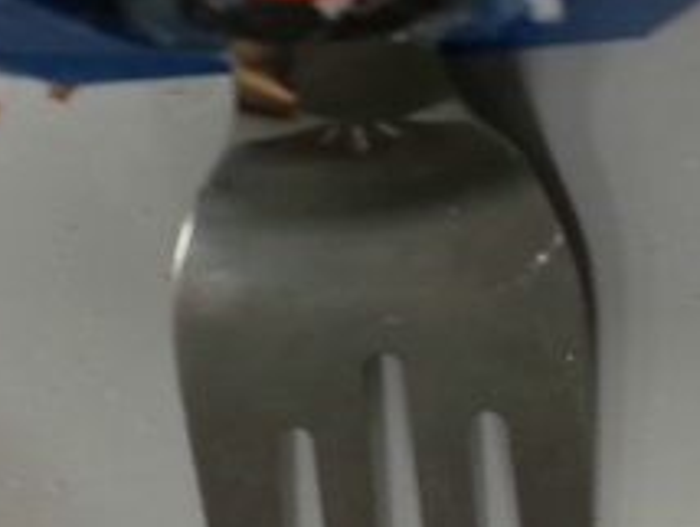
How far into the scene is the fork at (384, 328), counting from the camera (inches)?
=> Approximately 4 inches.
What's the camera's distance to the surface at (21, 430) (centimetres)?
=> Roughly 11 centimetres from the viewpoint.
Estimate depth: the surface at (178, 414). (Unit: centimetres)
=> That's 11 centimetres.
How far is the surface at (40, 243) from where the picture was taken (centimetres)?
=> It's roughly 10 centimetres from the lens.
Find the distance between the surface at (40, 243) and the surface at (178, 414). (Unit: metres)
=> Looks like 0.02 metres.
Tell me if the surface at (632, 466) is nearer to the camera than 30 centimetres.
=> yes
